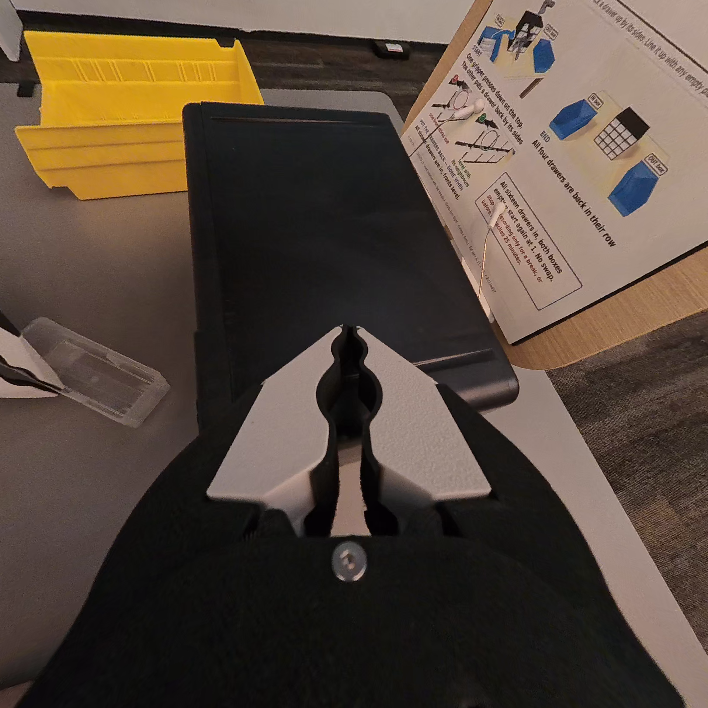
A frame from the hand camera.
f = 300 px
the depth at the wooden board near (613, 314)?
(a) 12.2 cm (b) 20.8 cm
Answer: (b) 20.8 cm
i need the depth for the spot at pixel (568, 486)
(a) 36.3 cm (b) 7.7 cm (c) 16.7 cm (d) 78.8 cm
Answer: (a) 36.3 cm
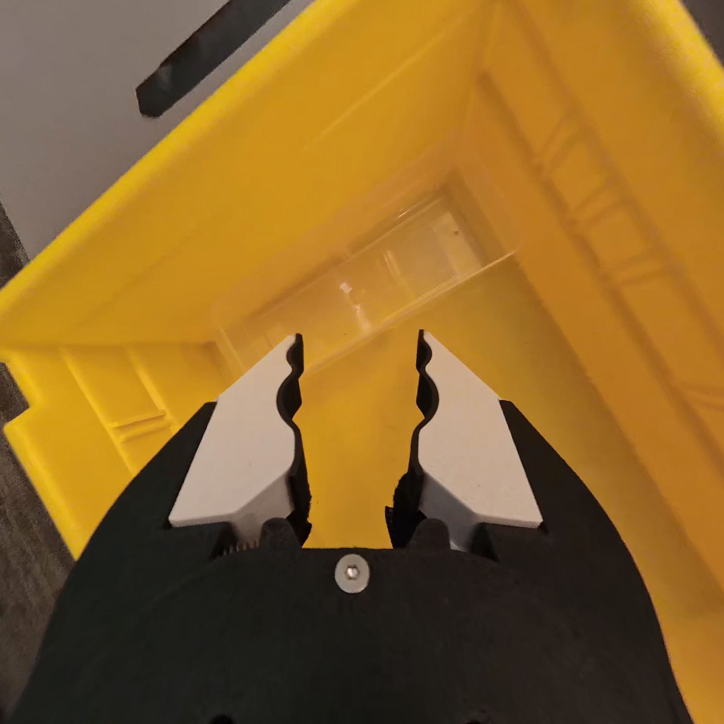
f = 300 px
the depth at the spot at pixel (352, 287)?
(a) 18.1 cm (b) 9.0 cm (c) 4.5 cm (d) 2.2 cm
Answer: (a) 18.1 cm
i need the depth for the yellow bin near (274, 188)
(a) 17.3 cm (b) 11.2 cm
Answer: (b) 11.2 cm
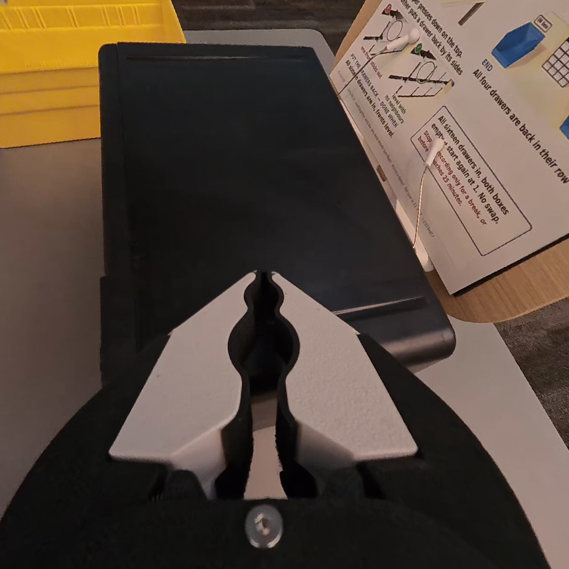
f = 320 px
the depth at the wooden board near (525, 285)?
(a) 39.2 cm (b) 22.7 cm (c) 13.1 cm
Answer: (b) 22.7 cm
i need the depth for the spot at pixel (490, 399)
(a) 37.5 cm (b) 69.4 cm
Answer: (a) 37.5 cm
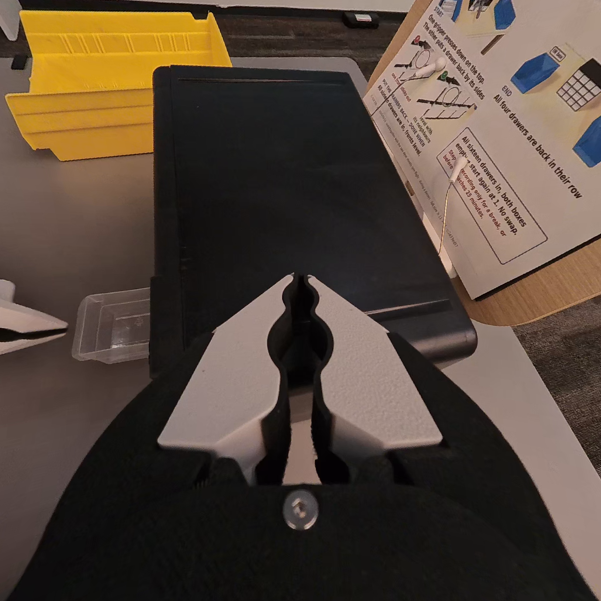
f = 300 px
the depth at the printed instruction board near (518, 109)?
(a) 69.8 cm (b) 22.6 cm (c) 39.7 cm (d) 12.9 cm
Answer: (b) 22.6 cm
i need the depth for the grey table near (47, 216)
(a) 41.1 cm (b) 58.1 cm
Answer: (a) 41.1 cm
